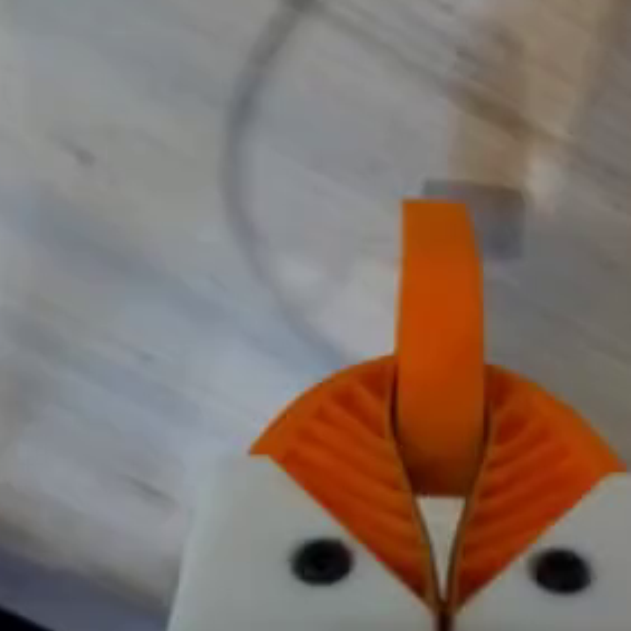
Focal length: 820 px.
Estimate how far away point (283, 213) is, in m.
0.27
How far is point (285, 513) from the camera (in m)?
0.15
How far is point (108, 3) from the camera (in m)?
0.24
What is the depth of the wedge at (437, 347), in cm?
18.2
